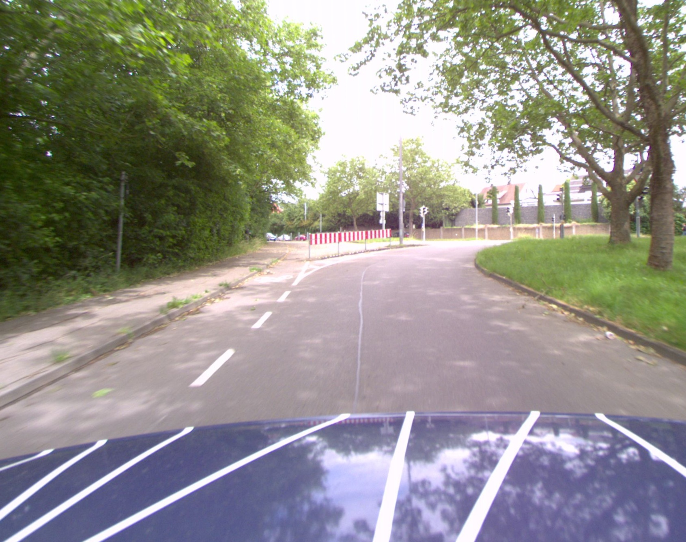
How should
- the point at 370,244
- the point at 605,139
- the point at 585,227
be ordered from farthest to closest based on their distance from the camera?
the point at 585,227 → the point at 370,244 → the point at 605,139

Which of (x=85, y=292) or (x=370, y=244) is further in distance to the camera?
(x=370, y=244)

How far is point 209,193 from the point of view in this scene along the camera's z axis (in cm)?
1679

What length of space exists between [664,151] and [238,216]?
715 inches

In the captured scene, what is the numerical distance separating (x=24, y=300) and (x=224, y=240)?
1217 cm

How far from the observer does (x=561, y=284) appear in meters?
6.71

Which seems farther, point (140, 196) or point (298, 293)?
point (140, 196)

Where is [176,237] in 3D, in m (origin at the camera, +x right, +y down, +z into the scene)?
(-5.00, -1.10, 12.66)

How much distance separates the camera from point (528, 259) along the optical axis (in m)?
11.1

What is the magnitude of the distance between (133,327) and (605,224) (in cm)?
4785

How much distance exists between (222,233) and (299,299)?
947 cm

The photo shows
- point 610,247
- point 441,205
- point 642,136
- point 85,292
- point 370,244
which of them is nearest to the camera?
point 642,136

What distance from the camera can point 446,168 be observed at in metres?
40.4

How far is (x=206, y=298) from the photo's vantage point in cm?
878

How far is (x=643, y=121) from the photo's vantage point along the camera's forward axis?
7.02m

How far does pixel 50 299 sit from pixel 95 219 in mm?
1722

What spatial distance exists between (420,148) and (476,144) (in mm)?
27172

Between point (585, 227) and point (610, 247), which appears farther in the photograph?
point (585, 227)

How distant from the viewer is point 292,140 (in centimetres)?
1254

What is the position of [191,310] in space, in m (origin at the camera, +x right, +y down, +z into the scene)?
(-2.72, 0.68, 7.73)

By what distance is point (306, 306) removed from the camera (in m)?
7.90

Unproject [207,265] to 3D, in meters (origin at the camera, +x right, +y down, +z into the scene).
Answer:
(-4.97, -0.28, 15.49)

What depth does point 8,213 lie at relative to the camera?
7.44 metres
